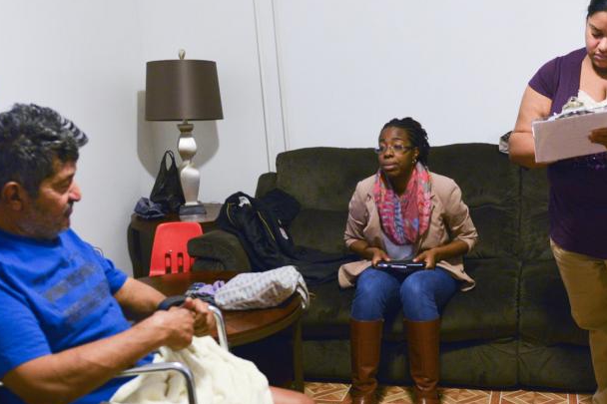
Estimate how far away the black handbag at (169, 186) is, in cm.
396.7
